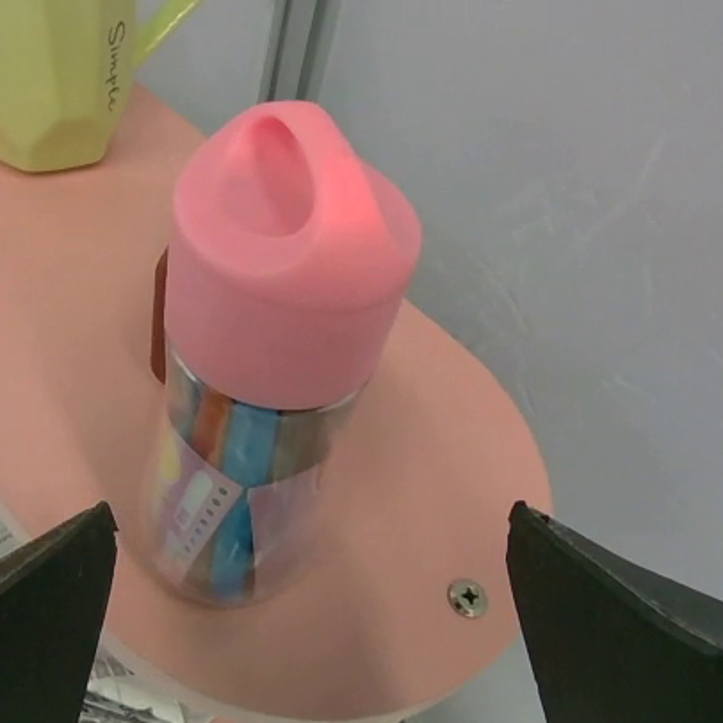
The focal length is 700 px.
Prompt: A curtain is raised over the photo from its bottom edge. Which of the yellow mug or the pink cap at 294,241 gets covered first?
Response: The pink cap

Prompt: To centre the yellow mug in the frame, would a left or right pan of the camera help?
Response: Left

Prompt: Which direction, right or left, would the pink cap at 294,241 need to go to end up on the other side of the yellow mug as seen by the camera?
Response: Left

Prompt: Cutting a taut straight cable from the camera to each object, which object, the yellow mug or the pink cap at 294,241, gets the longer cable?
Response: The yellow mug

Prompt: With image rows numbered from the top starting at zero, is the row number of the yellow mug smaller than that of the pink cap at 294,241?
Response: Yes

